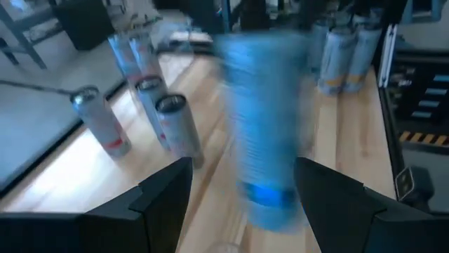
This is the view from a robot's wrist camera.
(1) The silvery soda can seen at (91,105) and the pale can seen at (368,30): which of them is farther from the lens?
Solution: the pale can
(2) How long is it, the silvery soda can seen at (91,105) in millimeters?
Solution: approx. 162mm
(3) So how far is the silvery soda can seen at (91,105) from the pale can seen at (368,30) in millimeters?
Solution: approx. 587mm
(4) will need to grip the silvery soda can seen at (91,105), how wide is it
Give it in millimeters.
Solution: approx. 54mm
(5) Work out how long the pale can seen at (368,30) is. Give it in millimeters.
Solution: approx. 157mm
